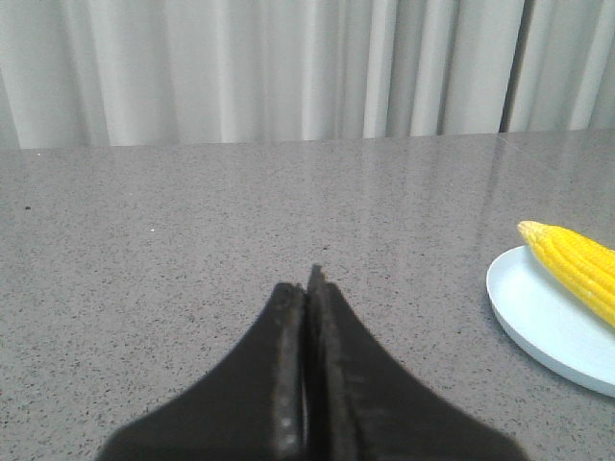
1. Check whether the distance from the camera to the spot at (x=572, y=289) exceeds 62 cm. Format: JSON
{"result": false}
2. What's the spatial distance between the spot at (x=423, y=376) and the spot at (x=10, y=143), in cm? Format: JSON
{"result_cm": 71.7}
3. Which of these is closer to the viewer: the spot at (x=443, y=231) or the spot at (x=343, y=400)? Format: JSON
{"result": "spot at (x=343, y=400)"}
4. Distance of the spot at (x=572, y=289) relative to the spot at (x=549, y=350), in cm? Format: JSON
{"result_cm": 6.6}
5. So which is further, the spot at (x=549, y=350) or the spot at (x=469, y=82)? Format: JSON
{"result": "spot at (x=469, y=82)"}
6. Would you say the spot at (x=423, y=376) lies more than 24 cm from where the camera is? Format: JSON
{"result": true}
